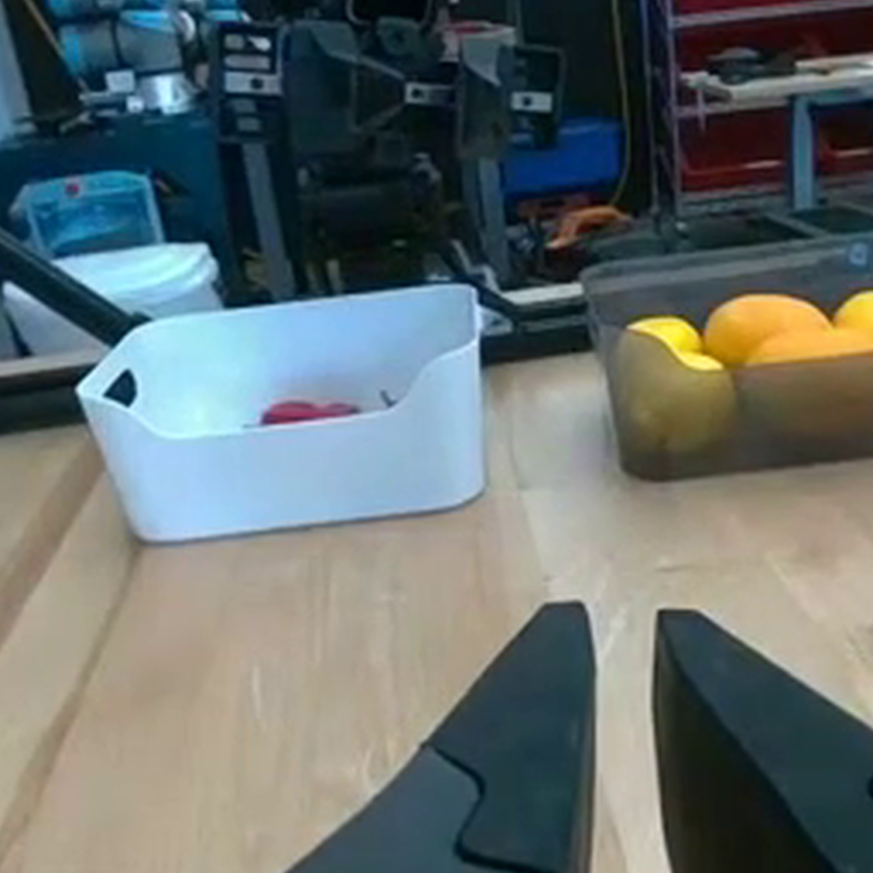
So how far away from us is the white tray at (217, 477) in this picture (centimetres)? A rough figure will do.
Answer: 53
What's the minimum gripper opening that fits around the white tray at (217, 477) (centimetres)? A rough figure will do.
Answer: 18
